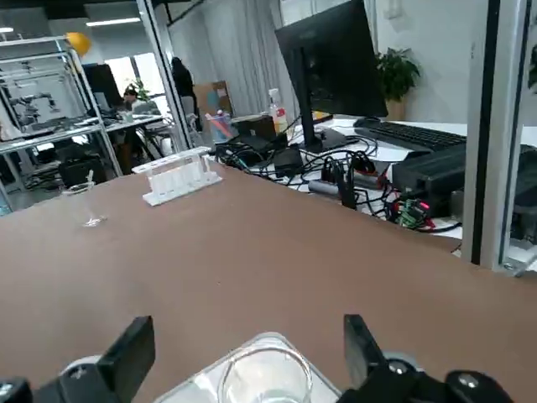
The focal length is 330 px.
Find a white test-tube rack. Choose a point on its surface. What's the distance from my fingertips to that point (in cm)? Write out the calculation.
Where the fingertips would meet: pixel (251, 316), depth ≈ 15.6 cm
White test-tube rack: pixel (176, 175), depth ≈ 91.6 cm
Forward = object depth - fingertip depth = 91.6 - 15.6 = 76.0 cm
Right of the fingertips ≈ -25.4 cm
Down from the fingertips ≈ -13.1 cm
Straight-line distance = √(forward² + right² + down²) = √(76.0² + (-25.4)² + (-13.1)²) = 81.2 cm
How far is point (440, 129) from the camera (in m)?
1.050
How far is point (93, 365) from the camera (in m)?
0.101
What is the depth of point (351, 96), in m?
0.993
